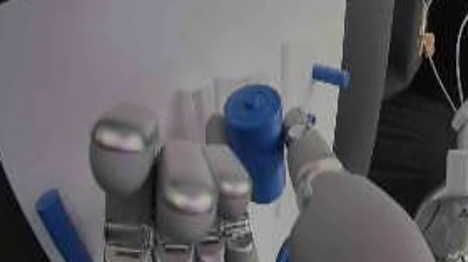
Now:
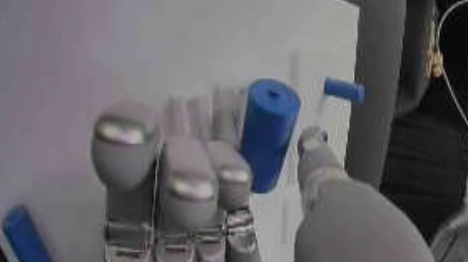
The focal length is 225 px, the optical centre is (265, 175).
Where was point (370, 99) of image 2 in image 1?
[357, 83]
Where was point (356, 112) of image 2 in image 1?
[344, 96]
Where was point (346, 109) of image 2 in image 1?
[334, 93]
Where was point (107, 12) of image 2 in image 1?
[116, 21]
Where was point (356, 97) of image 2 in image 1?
[343, 83]
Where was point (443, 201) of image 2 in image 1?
[431, 177]
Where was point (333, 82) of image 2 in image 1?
[321, 68]
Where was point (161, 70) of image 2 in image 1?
[165, 70]
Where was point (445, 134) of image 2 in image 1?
[435, 113]
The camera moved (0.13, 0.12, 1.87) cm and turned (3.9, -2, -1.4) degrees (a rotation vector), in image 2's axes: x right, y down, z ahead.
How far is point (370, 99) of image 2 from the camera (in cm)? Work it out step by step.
In image 1: (357, 83)
Lens distortion: too large to triangulate
Depth by eye ≈ 39.0 cm
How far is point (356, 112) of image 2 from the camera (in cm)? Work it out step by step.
In image 1: (344, 96)
Lens distortion: too large to triangulate
Depth by eye ≈ 35.1 cm
